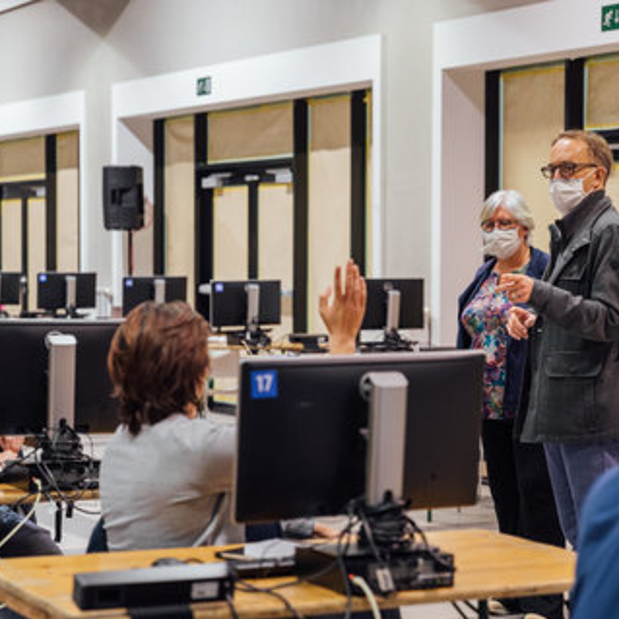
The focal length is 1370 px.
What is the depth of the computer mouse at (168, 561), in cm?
265.4
